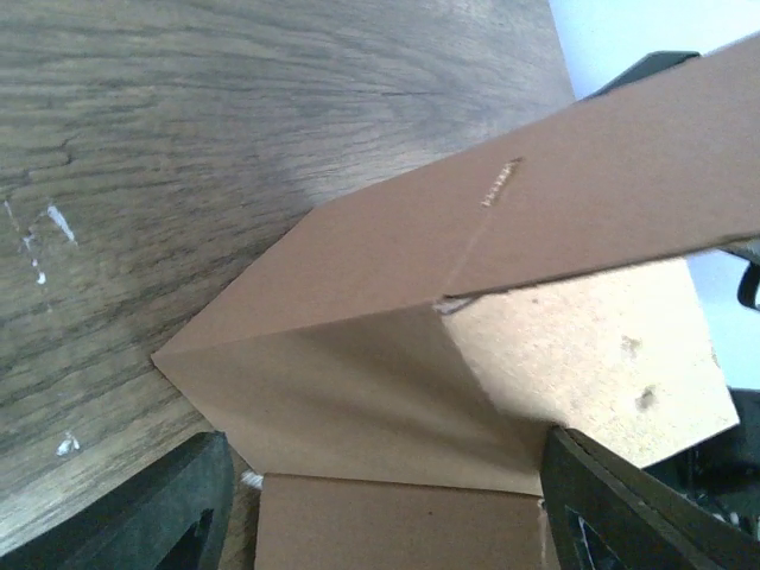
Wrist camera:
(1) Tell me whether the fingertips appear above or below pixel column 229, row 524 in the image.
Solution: above
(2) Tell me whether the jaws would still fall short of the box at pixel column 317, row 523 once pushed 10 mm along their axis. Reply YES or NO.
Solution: YES
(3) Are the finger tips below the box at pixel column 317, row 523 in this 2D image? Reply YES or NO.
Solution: NO
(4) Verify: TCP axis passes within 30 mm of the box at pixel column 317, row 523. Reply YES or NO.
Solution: NO
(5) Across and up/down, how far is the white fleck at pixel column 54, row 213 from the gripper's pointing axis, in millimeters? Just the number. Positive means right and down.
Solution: [-98, -35]
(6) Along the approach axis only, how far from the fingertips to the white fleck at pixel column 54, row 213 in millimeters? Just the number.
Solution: 60
